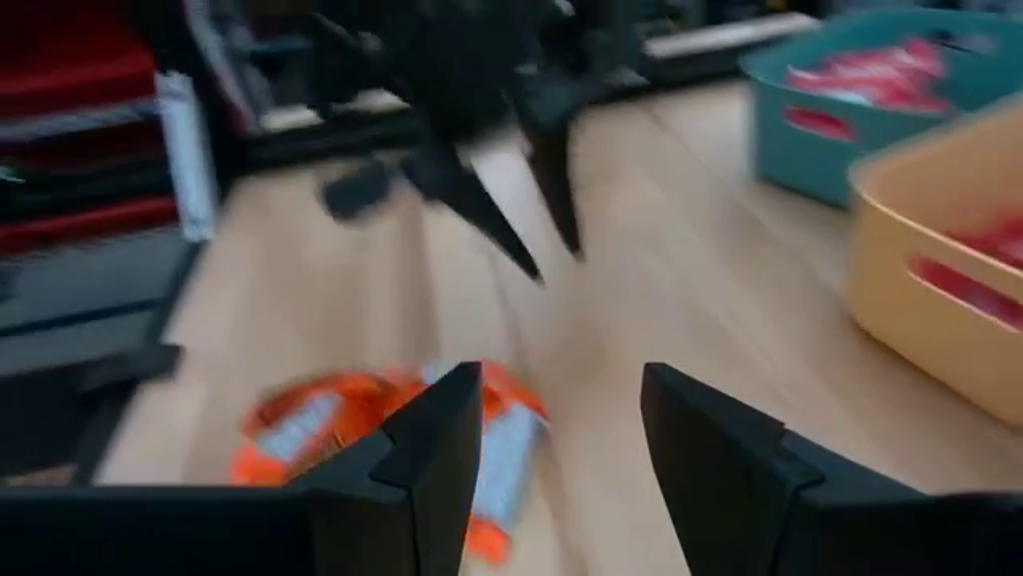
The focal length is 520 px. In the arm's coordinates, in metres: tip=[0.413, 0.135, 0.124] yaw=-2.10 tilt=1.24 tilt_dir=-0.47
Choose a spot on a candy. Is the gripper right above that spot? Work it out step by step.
Candy: at (355, 420)
Where the gripper would land: below the image
Error right in the image ~ -0.110 m
Error up in the image ~ 0.085 m
Image right, in the arm's axes = (cos(yaw), sin(yaw)) = (cos(-2.10), sin(-2.10)) = (-0.505, -0.863)
Image up, in the arm's axes = (-sin(yaw), cos(yaw)) = (0.863, -0.505)
Move = error right * image right + error up * image up = -0.110 * (-0.505, -0.863) + 0.085 * (0.863, -0.505) = (0.129, 0.052) m
Target = tip + move = (0.413, 0.135) + (0.129, 0.052) = (0.542, 0.187) m
Length of the move = sqrt(0.129**2 + 0.052**2) = 0.139 m
Lined up (within 0.02 m)? 0.139 >= 0.02, so no
